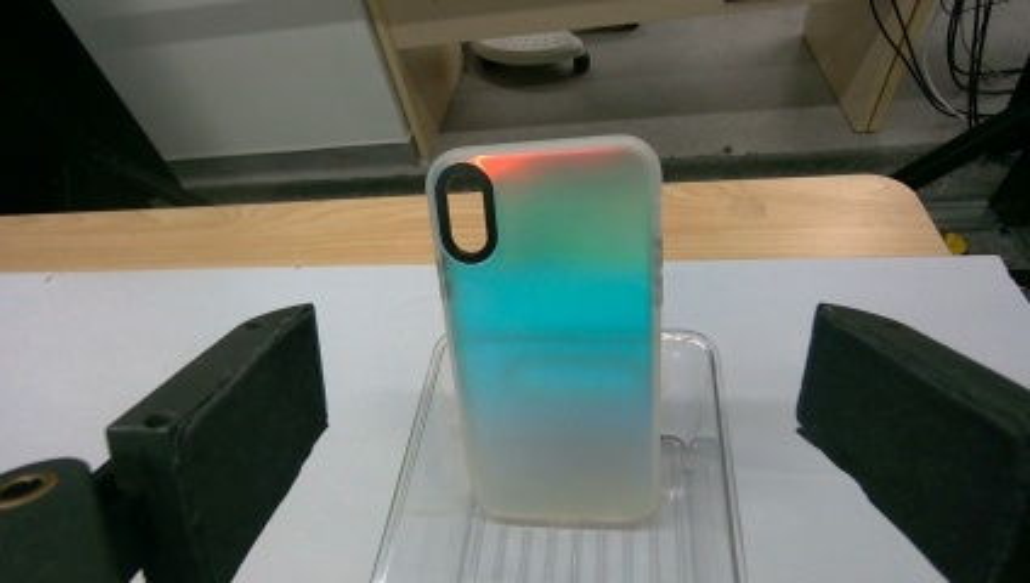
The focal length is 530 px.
[request] Set the gripper width for the phone case at (552, 295): how wide is it in centimeters? Just the number.
[reply] 7.2
[request] Which is farther from the spot the photo was taken from, the tray at (445, 545) or the phone case at (552, 295)?
[reply] tray
[request] I'm wondering how far the tray at (445, 545) is from the phone case at (552, 295). [centimeters] Just the number.
[reply] 12.0
